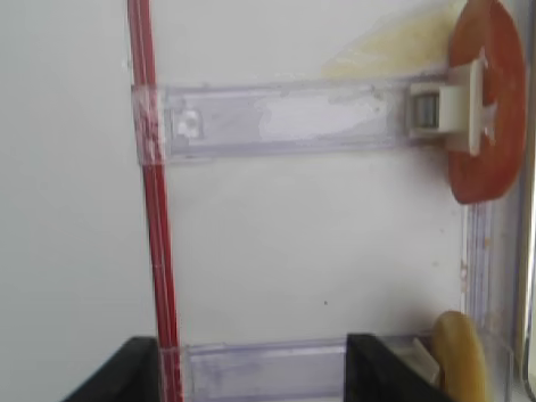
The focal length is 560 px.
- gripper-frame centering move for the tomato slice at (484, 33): Right by 9.5 centimeters and up by 6.8 centimeters
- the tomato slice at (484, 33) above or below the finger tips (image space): Above
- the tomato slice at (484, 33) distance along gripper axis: 13.8 centimeters
